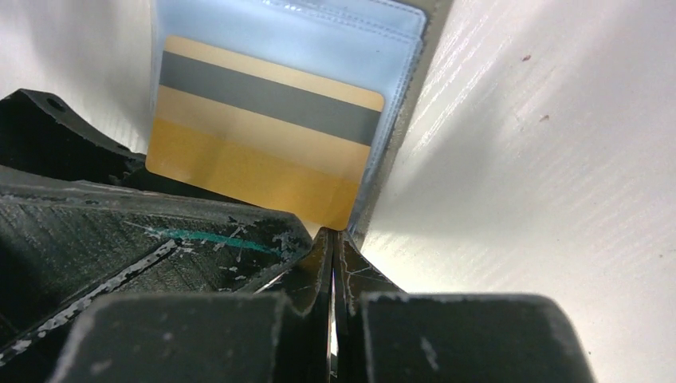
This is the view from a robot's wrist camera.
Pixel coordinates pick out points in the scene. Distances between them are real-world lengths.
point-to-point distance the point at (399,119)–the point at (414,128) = 0.6 centimetres
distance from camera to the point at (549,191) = 12.1 centimetres
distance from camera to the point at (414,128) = 12.5 centimetres
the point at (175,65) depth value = 13.1 centimetres
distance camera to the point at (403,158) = 13.1 centimetres
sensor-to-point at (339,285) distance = 8.5 centimetres
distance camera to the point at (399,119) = 12.4 centimetres
